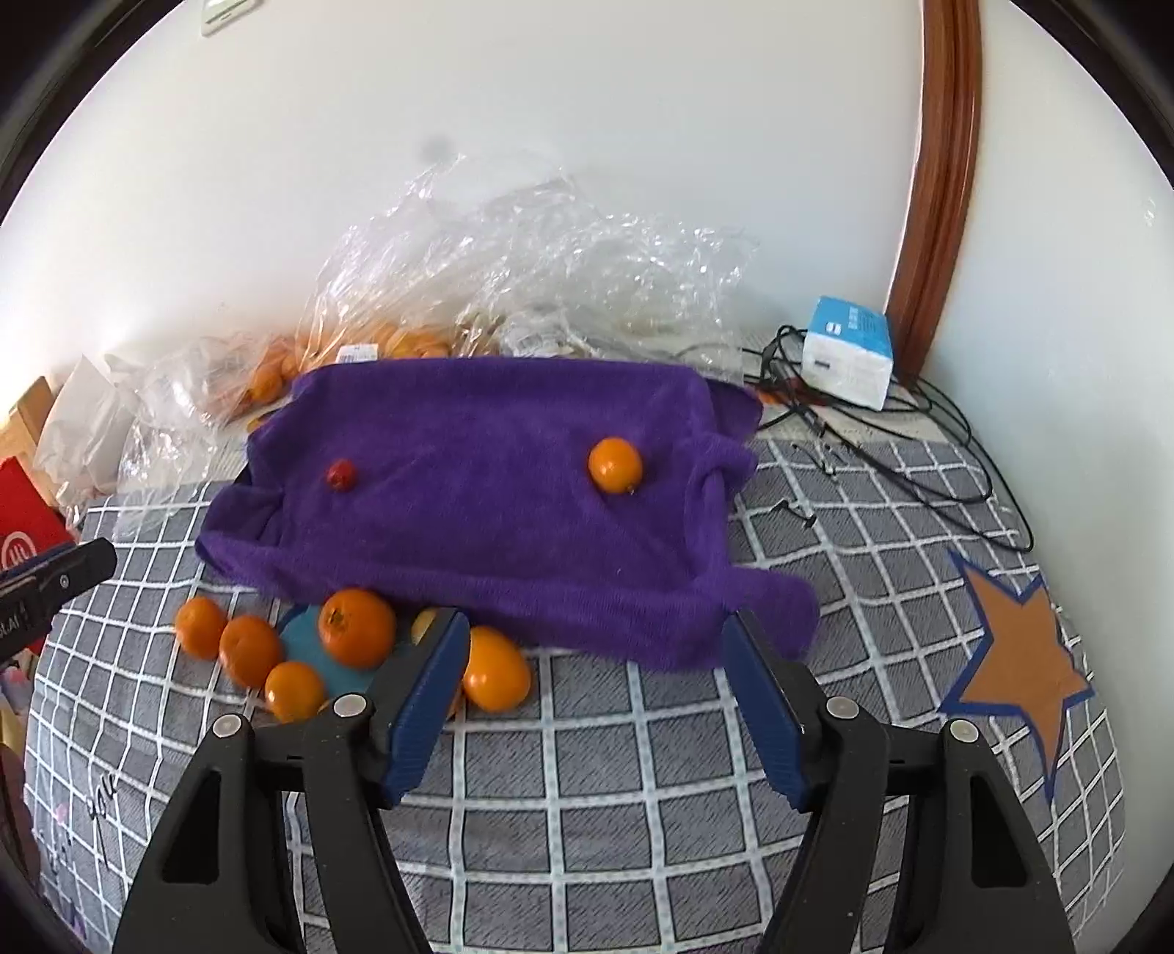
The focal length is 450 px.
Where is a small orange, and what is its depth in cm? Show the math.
Location: (617, 468)
Edge pixels: (611, 437), (619, 493)
Span in the image = sqrt((619 - 611)**2 + (493 - 437)**2) = 57 px
Real span ~ 3.5 cm
Depth = focal length * real span / span in the image = 450 * 3.5 / 57 = 27.6 cm
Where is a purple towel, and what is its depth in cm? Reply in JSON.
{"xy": [475, 505], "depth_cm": 27.4}
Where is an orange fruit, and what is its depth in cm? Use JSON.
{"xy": [356, 624], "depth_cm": 18.8}
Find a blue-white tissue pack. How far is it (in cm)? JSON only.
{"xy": [845, 349], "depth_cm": 34.4}
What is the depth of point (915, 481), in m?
0.295
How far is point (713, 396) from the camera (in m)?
0.333
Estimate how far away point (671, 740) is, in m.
0.182
